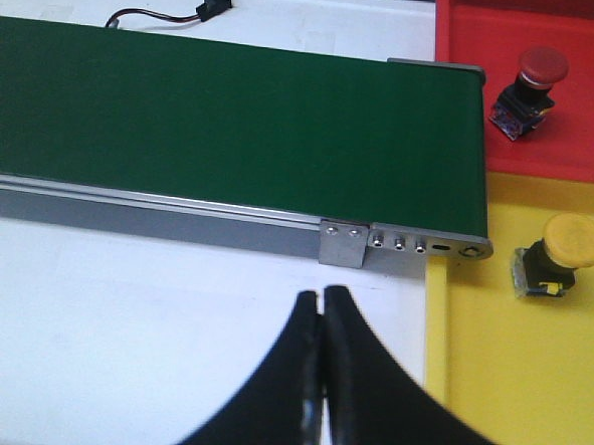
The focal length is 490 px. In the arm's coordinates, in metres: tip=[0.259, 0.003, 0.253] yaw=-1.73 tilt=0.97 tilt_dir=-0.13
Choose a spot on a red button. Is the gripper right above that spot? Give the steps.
Red button: at (544, 63)
Going straight down, the gripper lands: below the image
Offset right in the image ≈ 0.169 m
Offset up in the image ≈ 0.260 m
Image right, in the arm's axes = (cos(yaw), sin(yaw)) = (cos(-1.73), sin(-1.73)) = (-0.159, -0.987)
Image up, in the arm's axes = (-sin(yaw), cos(yaw)) = (0.987, -0.159)
Move = offset right × image right + offset up × image up = 0.169 × (-0.159, -0.987) + 0.260 × (0.987, -0.159) = (0.230, -0.208) m
Target = tip + move = (0.259, 0.003) + (0.230, -0.208) = (0.489, -0.205) m
Distance to move = √(0.230² + (-0.208)²) = 0.310 m
Lined up (within 0.02 m)? 0.310 ≥ 0.02, so no
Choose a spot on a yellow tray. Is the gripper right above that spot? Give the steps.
Yellow tray: at (533, 370)
Going straight down, the gripper lands: below the image
Offset right in the image ≈ 0.130 m
Offset up in the image ≈ 0.051 m
Image right, in the arm's axes = (cos(yaw), sin(yaw)) = (cos(-1.73), sin(-1.73)) = (-0.159, -0.987)
Image up, in the arm's axes = (-sin(yaw), cos(yaw)) = (0.987, -0.159)
Move = offset right × image right + offset up × image up = 0.130 × (-0.159, -0.987) + 0.051 × (0.987, -0.159) = (0.030, -0.136) m
Target = tip + move = (0.259, 0.003) + (0.030, -0.136) = (0.289, -0.133) m
Distance to move = √(0.030² + (-0.136)²) = 0.139 m
Lined up (within 0.02 m)? 0.139 ≥ 0.02, so no
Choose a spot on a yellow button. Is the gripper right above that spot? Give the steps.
Yellow button: at (575, 241)
Going straight down, the gripper lands: below the image
Offset right in the image ≈ 0.151 m
Offset up in the image ≈ 0.109 m
Image right, in the arm's axes = (cos(yaw), sin(yaw)) = (cos(-1.73), sin(-1.73)) = (-0.159, -0.987)
Image up, in the arm's axes = (-sin(yaw), cos(yaw)) = (0.987, -0.159)
Move = offset right × image right + offset up × image up = 0.151 × (-0.159, -0.987) + 0.109 × (0.987, -0.159) = (0.084, -0.166) m
Target = tip + move = (0.259, 0.003) + (0.084, -0.166) = (0.343, -0.163) m
Distance to move = √(0.084² + (-0.166)²) = 0.186 m
Lined up (within 0.02 m)? 0.186 ≥ 0.02, so no
